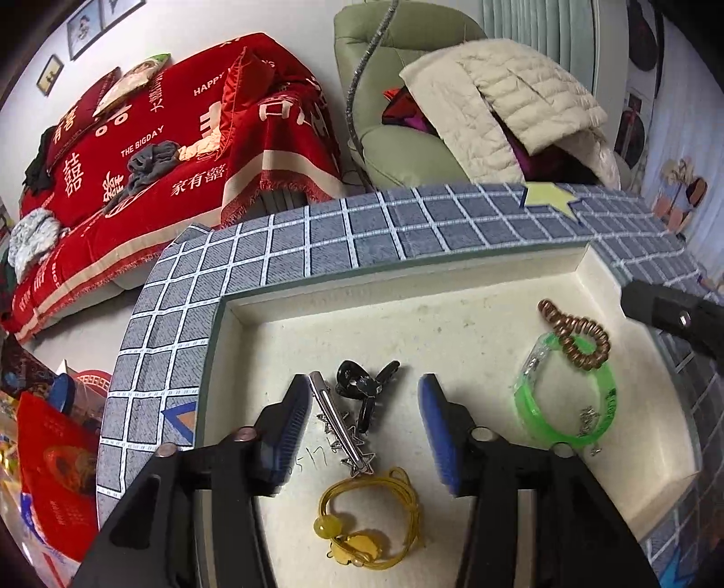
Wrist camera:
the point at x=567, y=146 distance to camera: 43.1 cm
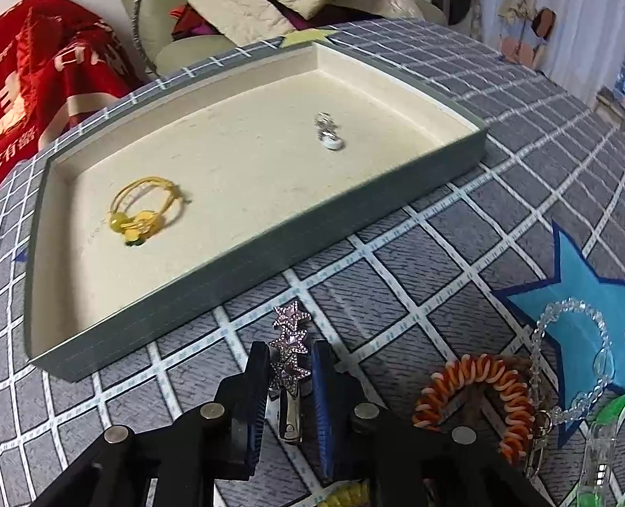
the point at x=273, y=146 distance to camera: 21.5 cm
